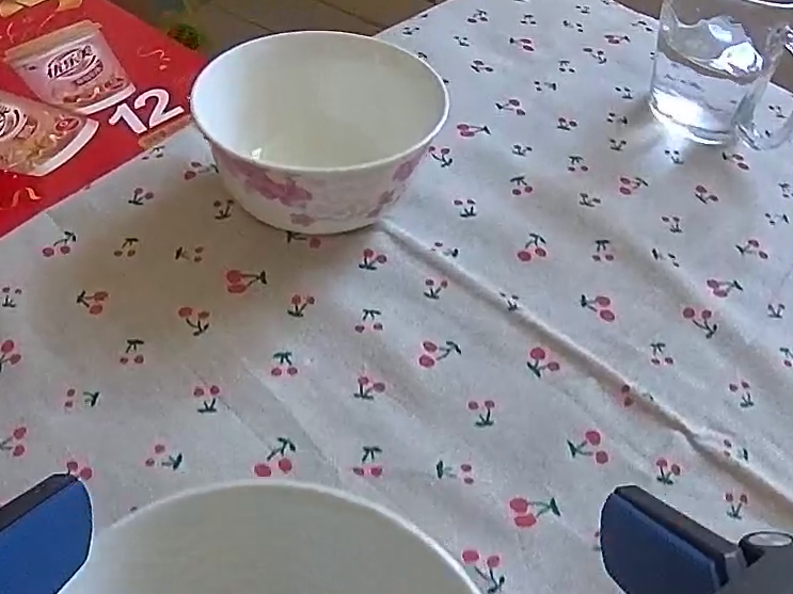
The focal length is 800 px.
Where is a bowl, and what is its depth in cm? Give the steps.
Pixel: (319, 123)
Opposite edges: (202, 132), (438, 132)
Span in pixels = 438 - 202 = 236 px
True span ~ 10.2 cm
Depth = focal length * true span / span in pixels = 800 * 10.2 / 236 = 34.6 cm
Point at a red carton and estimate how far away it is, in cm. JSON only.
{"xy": [4, 99], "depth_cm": 48.0}
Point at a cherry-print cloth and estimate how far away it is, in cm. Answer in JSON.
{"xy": [586, 301], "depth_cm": 33.1}
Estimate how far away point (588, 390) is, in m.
0.30
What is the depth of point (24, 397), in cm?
29.2
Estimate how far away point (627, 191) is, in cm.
38.2
